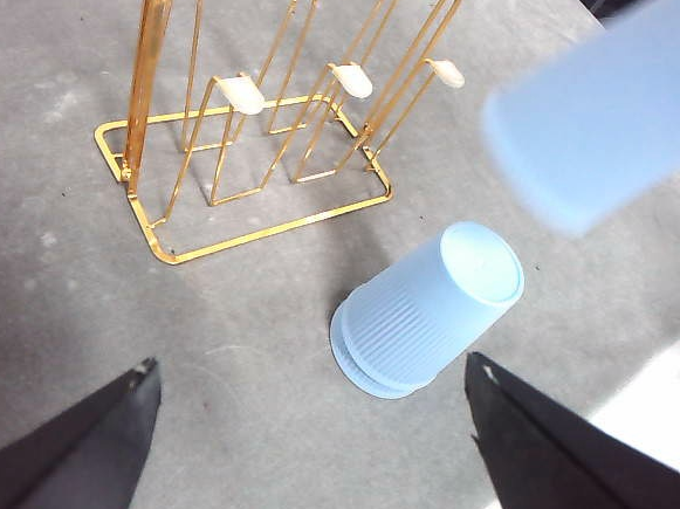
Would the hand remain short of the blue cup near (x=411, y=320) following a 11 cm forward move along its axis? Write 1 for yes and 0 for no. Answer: 1
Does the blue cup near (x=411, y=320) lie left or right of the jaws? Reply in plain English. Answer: Right, as far as I can tell.
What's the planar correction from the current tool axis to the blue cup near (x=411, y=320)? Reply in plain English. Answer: Move 5.6 cm to the right and 8.1 cm down.
